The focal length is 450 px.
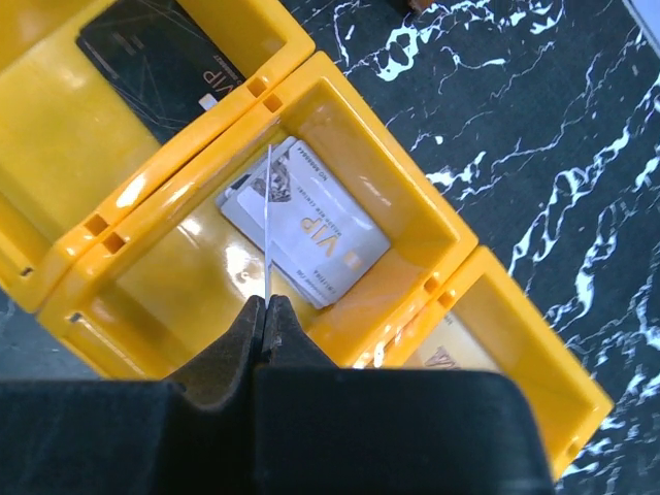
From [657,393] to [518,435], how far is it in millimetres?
423

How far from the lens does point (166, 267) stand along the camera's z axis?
0.25 meters

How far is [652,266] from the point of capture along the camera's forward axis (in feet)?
1.20

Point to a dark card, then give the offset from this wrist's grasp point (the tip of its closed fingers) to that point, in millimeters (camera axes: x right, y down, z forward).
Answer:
(157, 67), offset (-76, -120, 95)

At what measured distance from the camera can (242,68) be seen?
248mm

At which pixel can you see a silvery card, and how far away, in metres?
[317, 232], 0.263 metres

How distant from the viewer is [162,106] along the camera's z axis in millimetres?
243

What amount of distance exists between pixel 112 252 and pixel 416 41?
0.24 m

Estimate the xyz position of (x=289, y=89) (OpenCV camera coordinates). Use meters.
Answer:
(-0.018, -0.068, 0.193)

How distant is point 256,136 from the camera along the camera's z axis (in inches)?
7.60

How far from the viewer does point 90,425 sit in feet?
0.10

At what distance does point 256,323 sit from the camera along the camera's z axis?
4.43 inches

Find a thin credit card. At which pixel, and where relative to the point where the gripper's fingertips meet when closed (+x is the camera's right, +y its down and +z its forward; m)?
(268, 222), offset (-0.014, -0.033, 0.106)

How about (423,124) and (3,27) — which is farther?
(423,124)

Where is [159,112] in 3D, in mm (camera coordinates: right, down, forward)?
(-96, -75, 243)

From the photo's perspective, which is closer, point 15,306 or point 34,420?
point 34,420

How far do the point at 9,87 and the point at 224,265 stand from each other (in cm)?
14.9

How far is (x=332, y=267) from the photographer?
0.27 metres

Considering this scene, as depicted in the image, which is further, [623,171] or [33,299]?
[623,171]

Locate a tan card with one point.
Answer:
(440, 361)

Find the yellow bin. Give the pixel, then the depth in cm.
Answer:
(193, 196), 18.9 cm

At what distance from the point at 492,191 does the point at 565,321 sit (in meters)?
0.11
